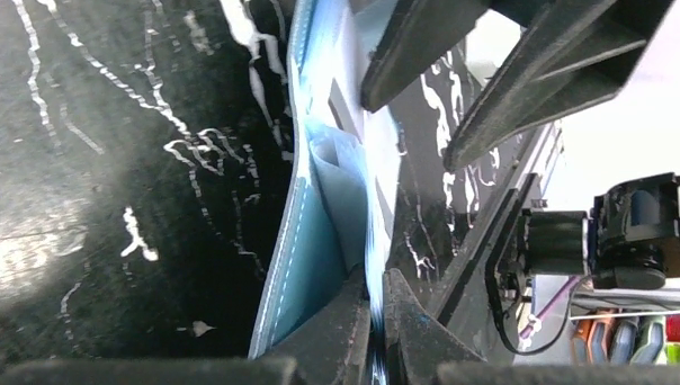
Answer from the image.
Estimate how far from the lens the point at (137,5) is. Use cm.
13.8
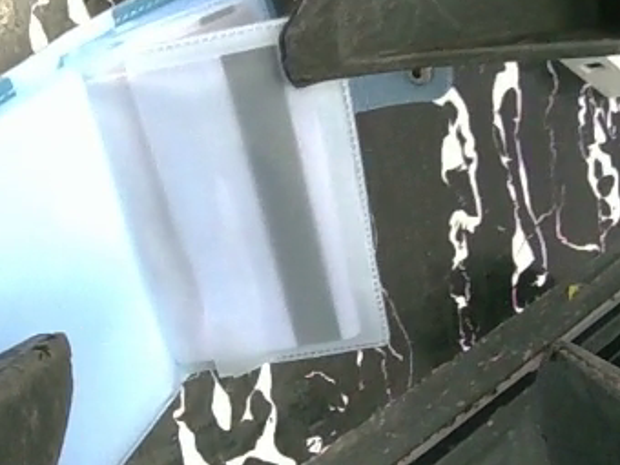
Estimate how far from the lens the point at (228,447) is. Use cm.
25.0
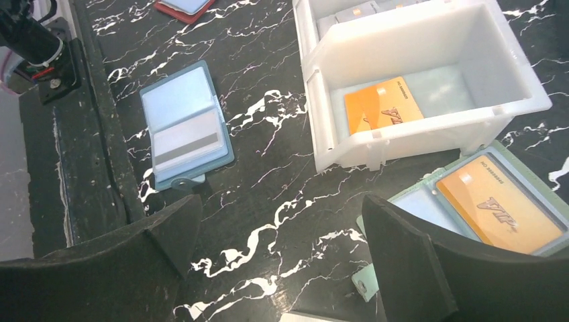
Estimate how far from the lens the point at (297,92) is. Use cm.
36.0
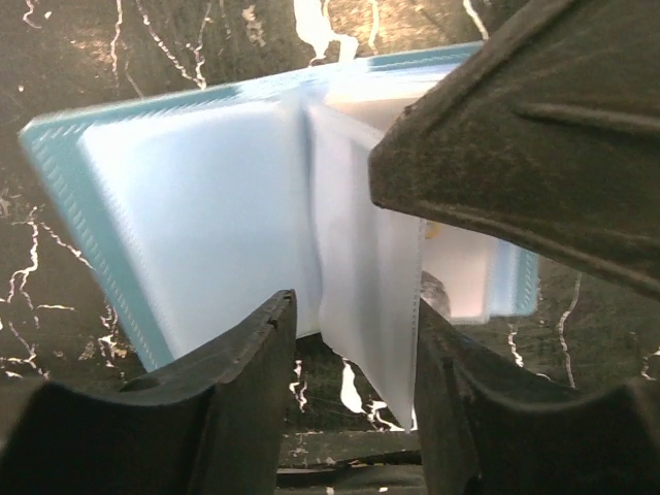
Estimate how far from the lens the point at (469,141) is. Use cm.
7.9
